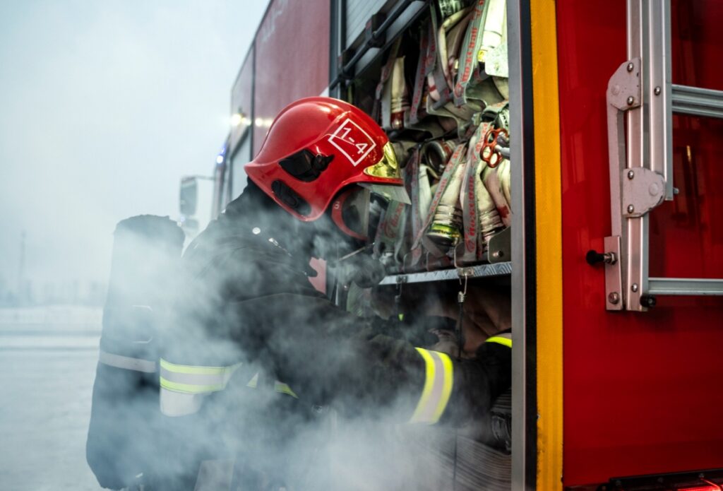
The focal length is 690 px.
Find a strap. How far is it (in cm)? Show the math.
Location: (441, 192)
Endpoints: (425, 247), (462, 143)
Size in pixels = √((462 − 425)² + (247 − 143)²) = 110 px
Actual size ≈ 27.4 cm
Distance from the camera = focal length × actual size / size in pixels = 690 × 27.4 / 110 = 171.9 cm
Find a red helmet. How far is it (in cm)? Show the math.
Location: (323, 157)
Endpoints: (243, 167), (392, 153)
Size in pixels = √((392 − 243)² + (167 − 153)²) = 150 px
Actual size ≈ 32.6 cm
Distance from the camera = focal length × actual size / size in pixels = 690 × 32.6 / 150 = 150.0 cm
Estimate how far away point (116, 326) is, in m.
1.39
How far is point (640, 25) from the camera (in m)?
1.05
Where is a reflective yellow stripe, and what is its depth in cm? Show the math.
Location: (433, 387)
Endpoints: (428, 424), (440, 352)
Size in pixels = √((440 − 428)² + (424 − 352)²) = 73 px
Actual size ≈ 12.7 cm
Distance from the camera = focal length × actual size / size in pixels = 690 × 12.7 / 73 = 120.0 cm
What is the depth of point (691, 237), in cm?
111.1
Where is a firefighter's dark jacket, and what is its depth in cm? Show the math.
Location: (301, 323)
Endpoints: (183, 262), (484, 412)
Size in pixels = √((484 − 183)² + (412 − 262)²) = 336 px
Actual size ≈ 60.0 cm
Distance from the camera = focal length × actual size / size in pixels = 690 × 60.0 / 336 = 123.2 cm
